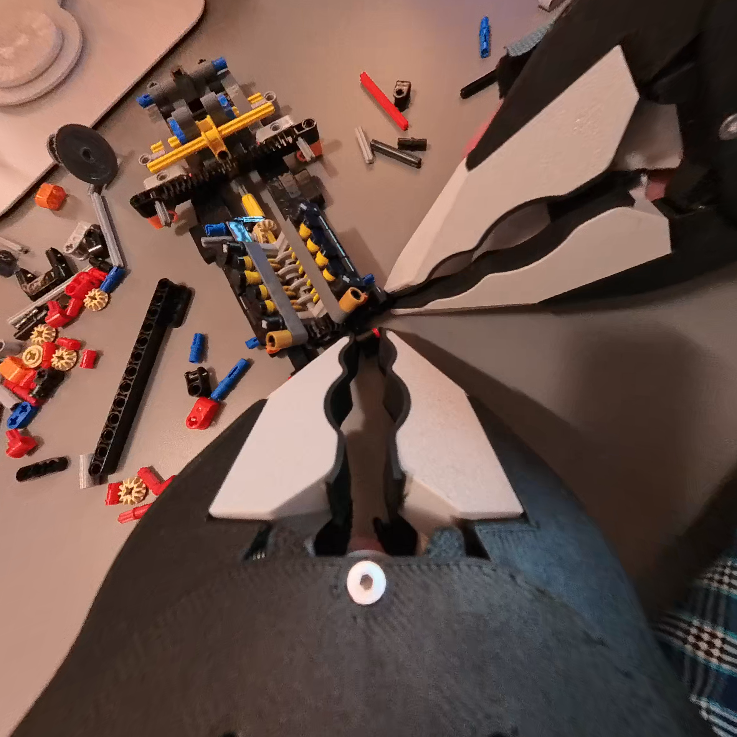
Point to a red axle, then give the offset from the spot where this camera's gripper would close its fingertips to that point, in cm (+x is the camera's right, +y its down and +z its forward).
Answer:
[382,99], offset (0.8, -14.0, 2.7)

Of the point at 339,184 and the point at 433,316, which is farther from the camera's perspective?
the point at 339,184

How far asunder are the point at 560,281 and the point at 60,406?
0.25 meters

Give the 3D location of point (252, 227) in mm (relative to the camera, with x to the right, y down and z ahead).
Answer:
(-59, -72, 157)

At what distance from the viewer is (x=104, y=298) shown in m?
0.17

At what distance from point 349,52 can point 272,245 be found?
15.0 centimetres

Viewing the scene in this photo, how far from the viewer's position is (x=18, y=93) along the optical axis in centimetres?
20.5

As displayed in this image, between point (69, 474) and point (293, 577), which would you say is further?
point (69, 474)

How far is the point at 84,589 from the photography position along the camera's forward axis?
0.469ft

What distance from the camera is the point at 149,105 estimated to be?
186 mm

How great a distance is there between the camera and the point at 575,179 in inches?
3.69

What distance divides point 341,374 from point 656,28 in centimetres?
11.5

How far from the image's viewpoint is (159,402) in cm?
15.9

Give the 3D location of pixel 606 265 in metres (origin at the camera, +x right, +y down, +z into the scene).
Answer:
(0.084, -0.036, 0.109)

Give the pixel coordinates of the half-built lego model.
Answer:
[255, 239]

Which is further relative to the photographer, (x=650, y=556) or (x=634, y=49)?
(x=650, y=556)

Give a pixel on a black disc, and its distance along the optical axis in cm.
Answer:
(85, 153), 18.0 cm

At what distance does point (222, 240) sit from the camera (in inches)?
5.79

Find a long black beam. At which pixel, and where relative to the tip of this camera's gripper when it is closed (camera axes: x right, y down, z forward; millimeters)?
(135, 379), offset (-117, 21, 4)

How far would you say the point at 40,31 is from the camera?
0.21 m

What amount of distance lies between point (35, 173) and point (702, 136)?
1.069 ft

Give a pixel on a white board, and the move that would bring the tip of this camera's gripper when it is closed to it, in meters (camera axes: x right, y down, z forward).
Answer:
(99, 60), offset (-0.183, -0.194, 0.059)
